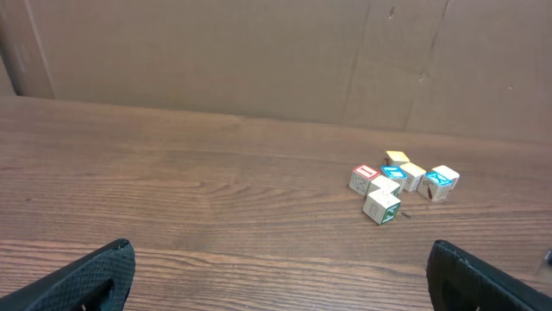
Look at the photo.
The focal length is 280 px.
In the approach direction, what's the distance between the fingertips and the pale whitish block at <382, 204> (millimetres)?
Roughly 217 mm.
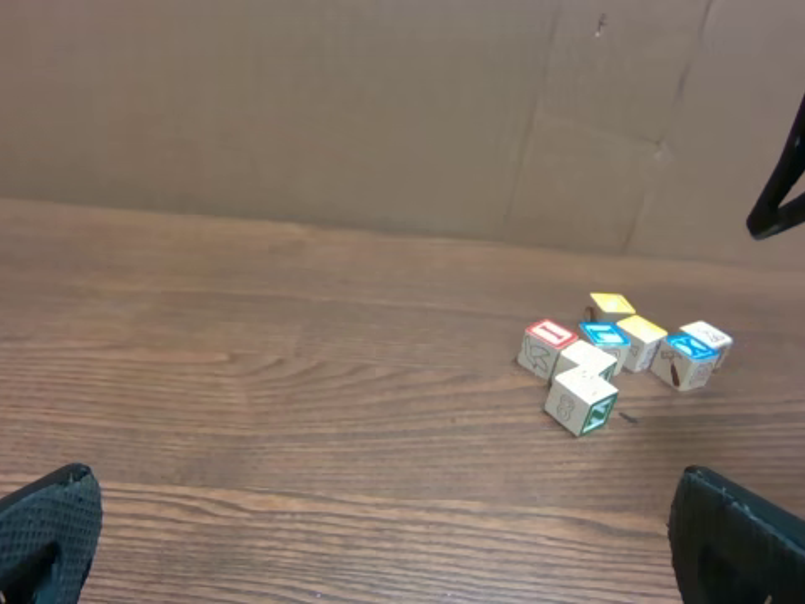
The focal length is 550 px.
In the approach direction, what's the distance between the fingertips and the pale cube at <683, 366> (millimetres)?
Roughly 276 mm.
